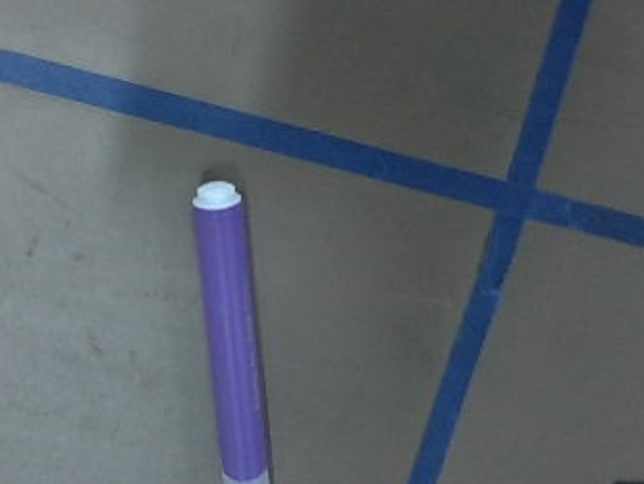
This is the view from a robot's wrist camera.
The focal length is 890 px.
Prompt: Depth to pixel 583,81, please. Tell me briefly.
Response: From the viewpoint of this photo, pixel 583,81 is 0.287 metres away.

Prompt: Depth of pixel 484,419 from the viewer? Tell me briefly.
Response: Pixel 484,419 lies at roughly 0.319 metres from the camera.

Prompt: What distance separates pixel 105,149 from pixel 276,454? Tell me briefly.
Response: Straight-line distance, pixel 105,149 to pixel 276,454: 0.120 metres.

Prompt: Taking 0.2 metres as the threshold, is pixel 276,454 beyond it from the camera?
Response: yes

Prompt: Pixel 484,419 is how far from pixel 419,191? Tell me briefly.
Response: Measured point to point, pixel 419,191 and pixel 484,419 are 0.086 metres apart.

